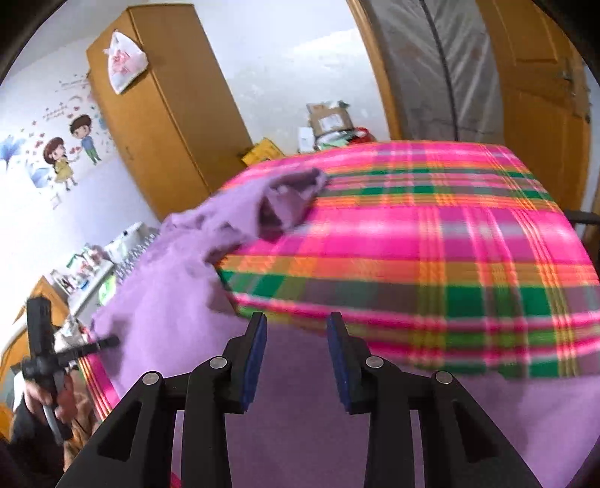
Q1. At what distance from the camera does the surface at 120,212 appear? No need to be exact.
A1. 139 cm.

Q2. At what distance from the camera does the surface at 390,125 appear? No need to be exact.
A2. 110 cm.

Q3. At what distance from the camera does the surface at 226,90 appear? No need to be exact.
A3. 124 cm.

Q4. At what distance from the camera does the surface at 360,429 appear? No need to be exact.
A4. 11 cm.

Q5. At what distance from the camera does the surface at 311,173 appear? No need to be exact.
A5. 39 cm.

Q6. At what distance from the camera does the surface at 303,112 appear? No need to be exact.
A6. 124 cm.

